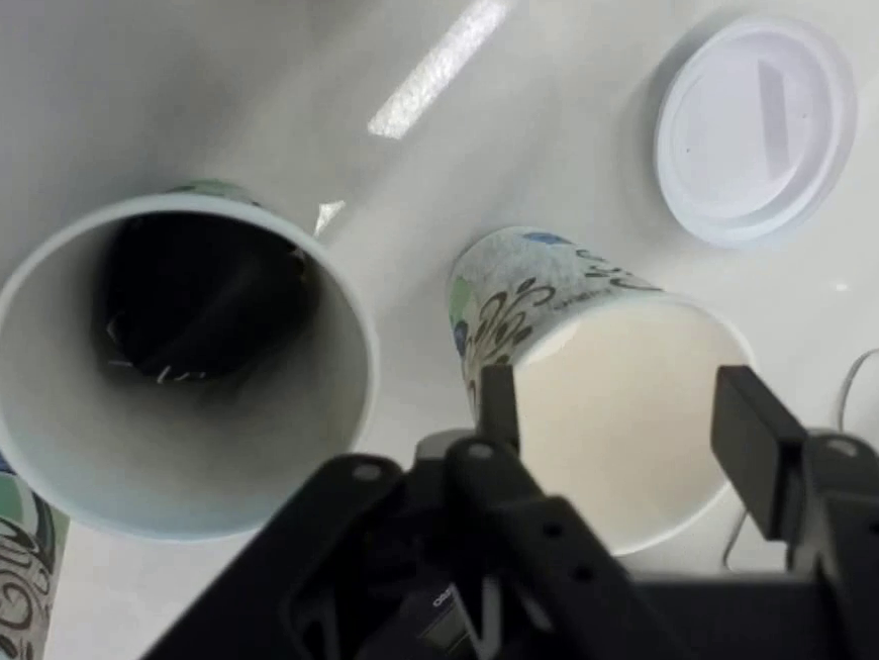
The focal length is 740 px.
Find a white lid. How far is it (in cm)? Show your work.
Location: (753, 132)
Opposite edges: (695, 237), (810, 25)
Apparent size = sqrt((810 - 695)**2 + (237 - 25)**2) = 241 px
True size ~ 9.6 cm
Depth = focal length * true size / apparent size = 740 * 9.6 / 241 = 29.5 cm
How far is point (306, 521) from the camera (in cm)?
10.6
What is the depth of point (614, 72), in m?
0.289
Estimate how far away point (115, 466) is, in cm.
19.7
